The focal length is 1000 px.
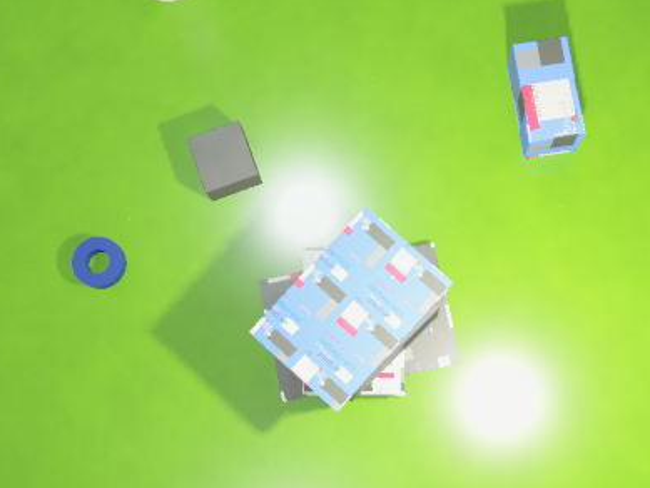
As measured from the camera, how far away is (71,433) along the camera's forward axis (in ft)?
4.24

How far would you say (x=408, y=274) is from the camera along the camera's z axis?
1.16m

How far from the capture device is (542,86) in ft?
4.13

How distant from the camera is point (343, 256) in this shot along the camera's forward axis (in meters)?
1.17

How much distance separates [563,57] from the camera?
1264mm

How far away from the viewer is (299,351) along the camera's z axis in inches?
45.44

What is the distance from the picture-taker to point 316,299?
3.824 ft

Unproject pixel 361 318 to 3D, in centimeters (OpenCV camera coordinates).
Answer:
(4.3, 8.6, 115.6)

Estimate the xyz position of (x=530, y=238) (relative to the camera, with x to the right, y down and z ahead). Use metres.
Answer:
(0.267, -0.008, 1.294)

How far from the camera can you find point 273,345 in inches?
45.61

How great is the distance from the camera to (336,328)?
115.6cm
